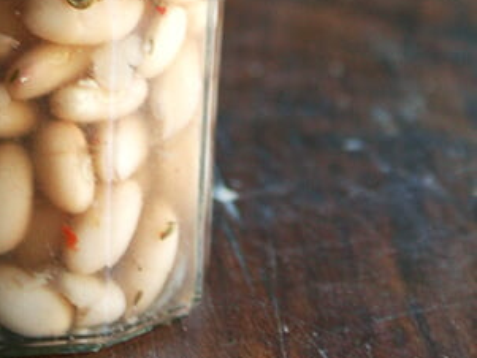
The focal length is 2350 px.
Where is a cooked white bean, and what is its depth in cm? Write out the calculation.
Position in the image: (83, 10)
Edge pixels: (24, 11), (143, 8)
Span in pixels = sqrt((143 - 24)**2 + (11 - 8)**2) = 119 px
Physical span ~ 1.8 cm
Depth = focal length * physical span / span in pixels = 2350 * 1.8 / 119 = 35.5 cm
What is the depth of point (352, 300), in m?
0.394
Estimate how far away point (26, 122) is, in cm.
36.1
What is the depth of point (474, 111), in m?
0.478
